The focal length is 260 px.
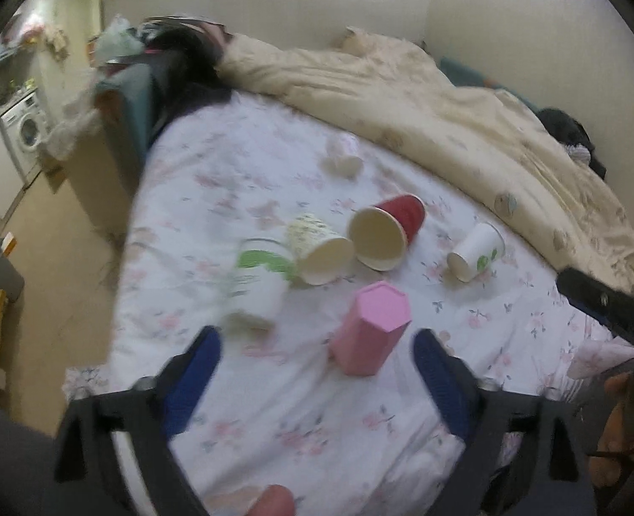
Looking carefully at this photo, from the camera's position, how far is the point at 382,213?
303 mm

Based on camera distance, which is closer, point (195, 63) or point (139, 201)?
point (139, 201)

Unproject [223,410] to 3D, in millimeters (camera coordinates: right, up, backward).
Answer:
(-90, -147, -208)

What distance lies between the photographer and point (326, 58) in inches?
38.76

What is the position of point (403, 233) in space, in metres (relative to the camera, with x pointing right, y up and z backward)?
(0.102, 0.029, -0.296)

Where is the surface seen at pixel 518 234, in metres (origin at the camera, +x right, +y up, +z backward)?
(0.417, 0.049, -0.417)

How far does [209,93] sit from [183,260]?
2.486ft

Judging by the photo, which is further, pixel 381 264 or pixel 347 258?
pixel 381 264

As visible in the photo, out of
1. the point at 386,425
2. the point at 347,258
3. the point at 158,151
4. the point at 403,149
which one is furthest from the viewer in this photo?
the point at 403,149

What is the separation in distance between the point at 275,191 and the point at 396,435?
1.307 feet

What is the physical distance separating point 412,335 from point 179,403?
0.922ft

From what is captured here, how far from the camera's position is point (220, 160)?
0.47m

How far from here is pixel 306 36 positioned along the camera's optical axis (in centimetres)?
113.1

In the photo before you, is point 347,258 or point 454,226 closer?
point 347,258

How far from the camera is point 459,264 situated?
337 millimetres

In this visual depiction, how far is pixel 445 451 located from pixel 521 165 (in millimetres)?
683

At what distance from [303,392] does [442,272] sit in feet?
0.87

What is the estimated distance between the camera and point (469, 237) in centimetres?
33.9

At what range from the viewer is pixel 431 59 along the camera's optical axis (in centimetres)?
98.1

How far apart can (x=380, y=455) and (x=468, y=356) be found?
16.8 cm

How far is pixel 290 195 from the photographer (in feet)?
1.41

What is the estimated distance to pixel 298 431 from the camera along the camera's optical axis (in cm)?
20.9

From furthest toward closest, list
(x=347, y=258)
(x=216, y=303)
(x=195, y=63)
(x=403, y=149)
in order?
(x=195, y=63)
(x=403, y=149)
(x=347, y=258)
(x=216, y=303)
